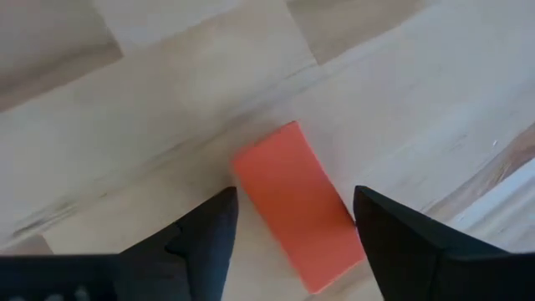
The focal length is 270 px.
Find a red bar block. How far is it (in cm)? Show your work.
Pixel: (287, 184)
Edge pixels: (262, 141), (339, 275)
Size in pixels = √((339 - 262)² + (275 - 141)²) = 155 px
Real size ≈ 5.9 cm
Depth = focal length · real size / size in pixels = 270 · 5.9 / 155 = 10.3 cm
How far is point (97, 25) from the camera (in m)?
0.10
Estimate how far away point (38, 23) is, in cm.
9.7
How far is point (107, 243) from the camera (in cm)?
9.9
